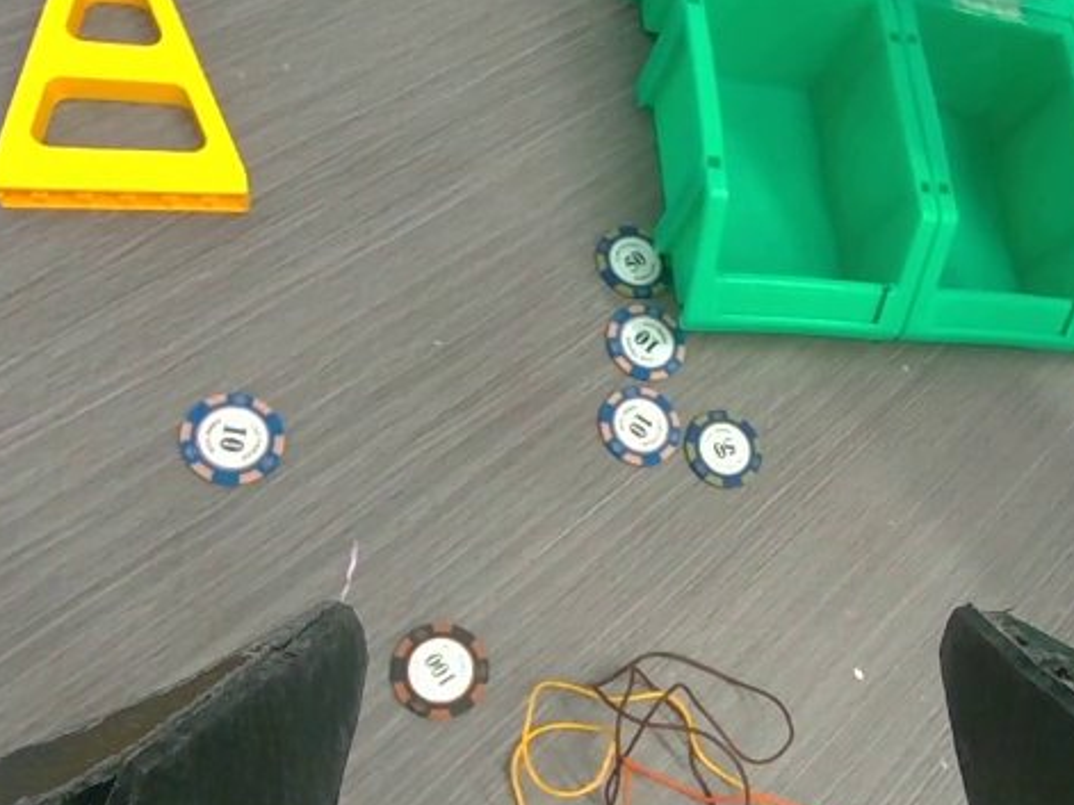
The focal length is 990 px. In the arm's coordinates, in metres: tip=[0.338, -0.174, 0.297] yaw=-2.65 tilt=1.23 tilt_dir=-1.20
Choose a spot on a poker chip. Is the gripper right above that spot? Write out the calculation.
Poker chip: at (233, 427)
Where the gripper would land: (450, 770)
Gap right in the picture ≈ -0.100 m
Gap up in the picture ≈ 0.137 m
Picture right, in the arm's axes = (cos(yaw), sin(yaw)) = (cos(-2.65), sin(-2.65)) = (-0.882, -0.472)
Picture up, in the arm's axes = (-sin(yaw), cos(yaw)) = (0.472, -0.882)
Move = gap right · picture right + gap up · picture up = -0.100 · (-0.882, -0.472) + 0.137 · (0.472, -0.882) = (0.153, -0.074) m
New position = tip + move = (0.338, -0.174) + (0.153, -0.074) = (0.491, -0.248) m
Length of the move = √(0.153² + (-0.074)²) = 0.170 m
Lined up (within 0.02 m)? 0.170 ≥ 0.02, so no
